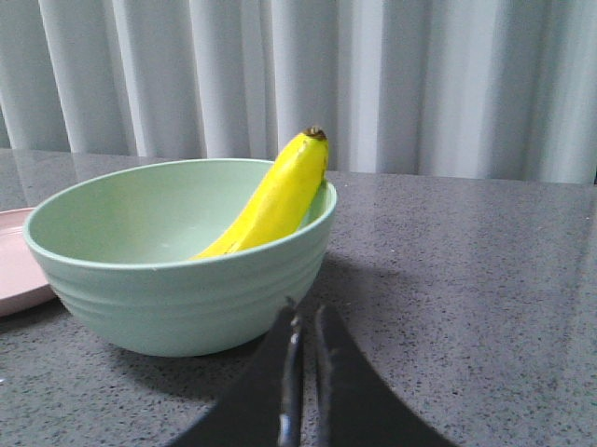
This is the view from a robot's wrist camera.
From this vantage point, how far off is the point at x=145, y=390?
27.7 cm
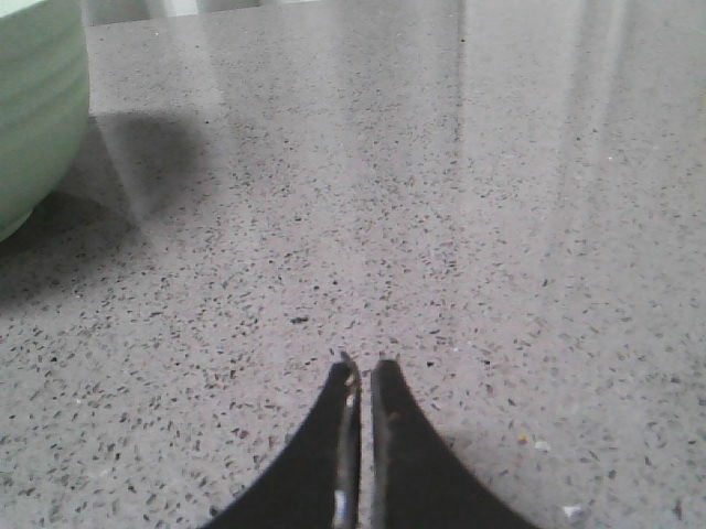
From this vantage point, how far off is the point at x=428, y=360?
17.5 cm
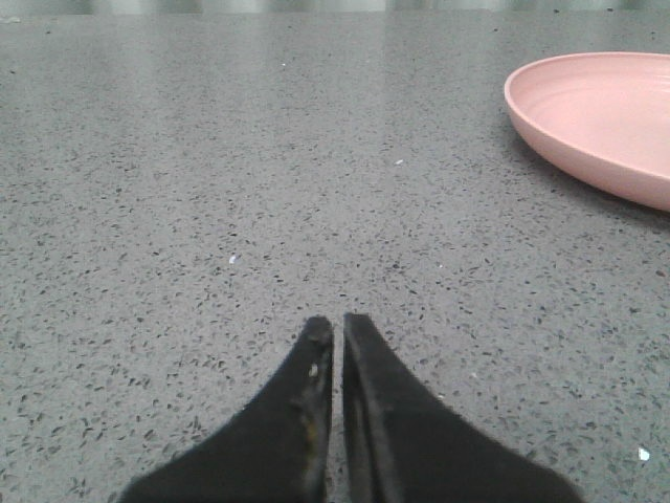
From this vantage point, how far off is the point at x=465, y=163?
29.0 cm
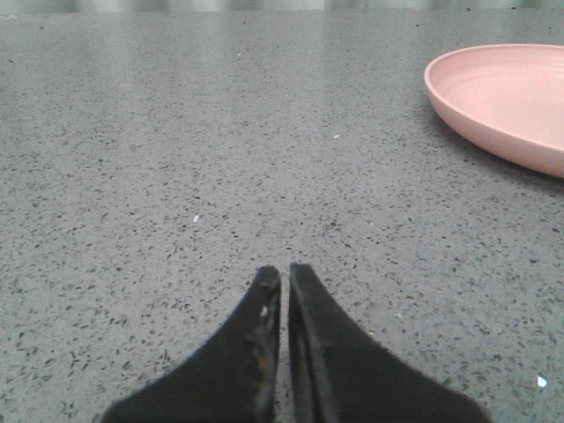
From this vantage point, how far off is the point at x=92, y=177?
25.4 cm
